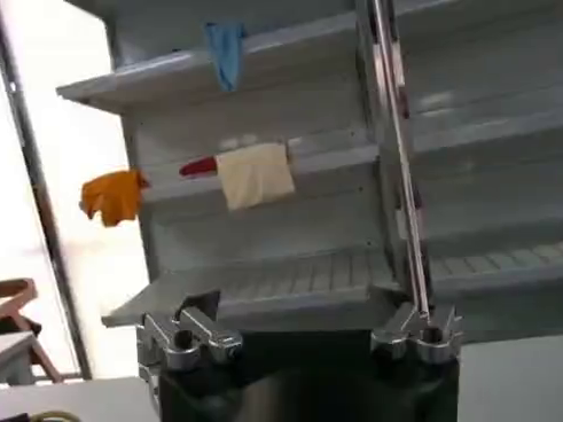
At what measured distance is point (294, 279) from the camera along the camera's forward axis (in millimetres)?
1200

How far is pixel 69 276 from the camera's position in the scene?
1.944 meters

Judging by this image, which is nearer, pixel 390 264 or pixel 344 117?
pixel 390 264

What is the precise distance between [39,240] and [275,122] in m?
1.444

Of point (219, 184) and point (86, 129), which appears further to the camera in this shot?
point (86, 129)

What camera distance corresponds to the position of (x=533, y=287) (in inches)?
49.63

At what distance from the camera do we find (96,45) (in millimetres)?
1704

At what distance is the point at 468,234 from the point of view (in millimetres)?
1289

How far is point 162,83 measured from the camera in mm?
1191

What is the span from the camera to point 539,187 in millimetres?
1257

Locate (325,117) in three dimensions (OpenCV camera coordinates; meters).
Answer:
(0.157, -0.334, 1.366)

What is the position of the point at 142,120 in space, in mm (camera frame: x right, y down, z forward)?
(-540, -350, 1491)

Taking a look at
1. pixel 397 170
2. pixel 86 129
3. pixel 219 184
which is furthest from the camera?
pixel 86 129

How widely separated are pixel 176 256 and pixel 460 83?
1.218 metres

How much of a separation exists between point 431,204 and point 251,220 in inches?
25.70

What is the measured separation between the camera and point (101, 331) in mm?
1944

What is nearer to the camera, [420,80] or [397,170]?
[397,170]

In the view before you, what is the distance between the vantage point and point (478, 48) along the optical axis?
125.0 centimetres

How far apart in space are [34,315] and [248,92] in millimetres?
1702

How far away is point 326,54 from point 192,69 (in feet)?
1.371

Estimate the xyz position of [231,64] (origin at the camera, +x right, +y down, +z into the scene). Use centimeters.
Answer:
(-13.4, -38.8, 101.6)

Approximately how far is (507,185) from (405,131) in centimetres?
66.5

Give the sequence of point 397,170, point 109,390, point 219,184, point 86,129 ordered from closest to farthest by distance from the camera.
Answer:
point 109,390, point 397,170, point 219,184, point 86,129
